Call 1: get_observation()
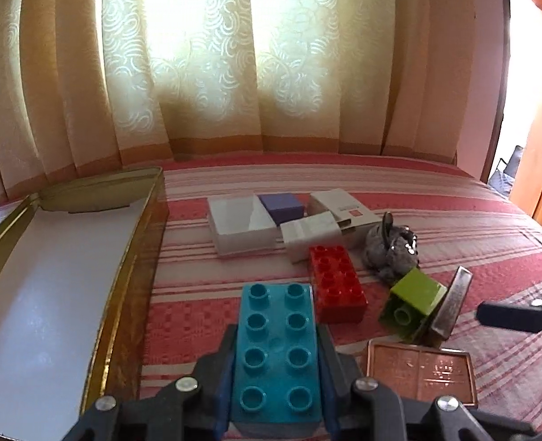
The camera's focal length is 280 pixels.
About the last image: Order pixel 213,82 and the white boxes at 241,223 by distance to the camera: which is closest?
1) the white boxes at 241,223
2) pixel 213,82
1) the white boxes at 241,223
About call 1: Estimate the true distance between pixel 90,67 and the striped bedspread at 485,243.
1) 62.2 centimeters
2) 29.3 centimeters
1) 62.2 centimeters
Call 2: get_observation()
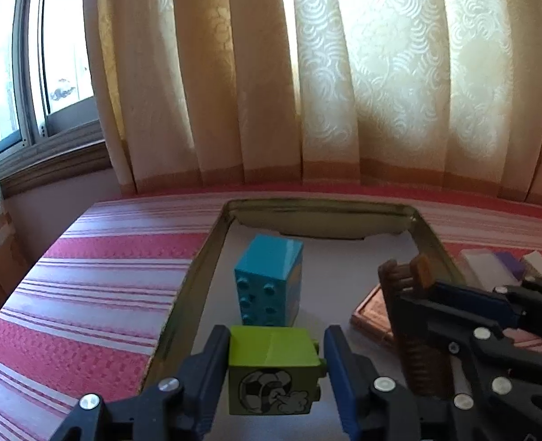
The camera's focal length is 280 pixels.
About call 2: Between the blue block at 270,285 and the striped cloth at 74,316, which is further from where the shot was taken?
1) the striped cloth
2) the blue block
1) the striped cloth
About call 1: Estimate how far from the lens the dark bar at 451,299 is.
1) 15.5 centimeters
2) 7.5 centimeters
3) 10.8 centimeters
1) 15.5 centimeters
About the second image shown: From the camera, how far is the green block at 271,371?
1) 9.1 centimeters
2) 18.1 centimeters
1) 9.1 centimeters
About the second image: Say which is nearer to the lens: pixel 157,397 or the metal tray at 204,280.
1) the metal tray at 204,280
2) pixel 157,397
2) pixel 157,397
